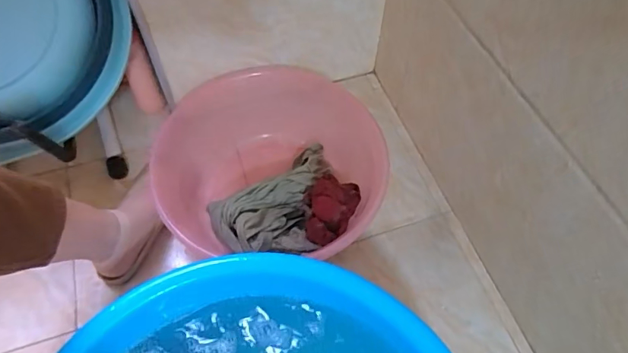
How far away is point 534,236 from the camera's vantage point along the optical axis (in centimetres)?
55.6

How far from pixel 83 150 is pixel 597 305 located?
0.802 meters

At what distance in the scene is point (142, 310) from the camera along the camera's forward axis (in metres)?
0.509

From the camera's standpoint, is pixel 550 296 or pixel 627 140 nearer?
pixel 627 140

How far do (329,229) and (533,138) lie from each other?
11.57 inches

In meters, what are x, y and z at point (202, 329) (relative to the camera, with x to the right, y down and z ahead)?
(-0.135, 0.186, 0.538)

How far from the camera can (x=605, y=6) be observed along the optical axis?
0.379 metres

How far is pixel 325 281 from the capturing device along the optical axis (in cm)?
52.4

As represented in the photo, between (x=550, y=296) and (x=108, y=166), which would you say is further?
(x=108, y=166)

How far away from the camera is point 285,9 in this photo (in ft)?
2.331

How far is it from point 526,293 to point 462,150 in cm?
22.2

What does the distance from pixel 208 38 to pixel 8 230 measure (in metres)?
0.416

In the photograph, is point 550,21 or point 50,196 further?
point 50,196

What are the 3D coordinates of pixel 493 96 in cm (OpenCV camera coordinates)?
(22.7, -10.0, 56.0)

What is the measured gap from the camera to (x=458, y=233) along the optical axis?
72.5 cm

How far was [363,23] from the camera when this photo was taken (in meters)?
0.795

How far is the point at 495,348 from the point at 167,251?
1.712 ft

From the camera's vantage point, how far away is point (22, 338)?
25.05 inches

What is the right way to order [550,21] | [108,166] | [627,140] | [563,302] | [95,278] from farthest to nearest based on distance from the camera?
[108,166] → [95,278] → [563,302] → [550,21] → [627,140]

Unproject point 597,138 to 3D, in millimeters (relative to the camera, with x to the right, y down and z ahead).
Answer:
(269, -36, 419)

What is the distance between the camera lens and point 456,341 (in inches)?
26.18

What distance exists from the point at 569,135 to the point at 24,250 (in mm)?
565

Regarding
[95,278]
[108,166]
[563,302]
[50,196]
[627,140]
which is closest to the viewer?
[627,140]
